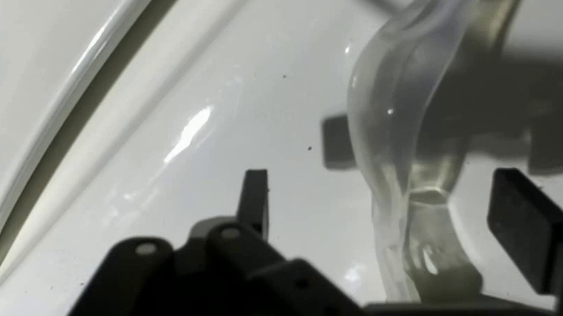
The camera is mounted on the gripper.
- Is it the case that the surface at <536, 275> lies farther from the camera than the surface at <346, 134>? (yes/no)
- no
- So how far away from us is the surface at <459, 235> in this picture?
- The surface at <459, 235> sits about 209 mm away.
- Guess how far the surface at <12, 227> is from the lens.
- Its depth is about 267 mm.
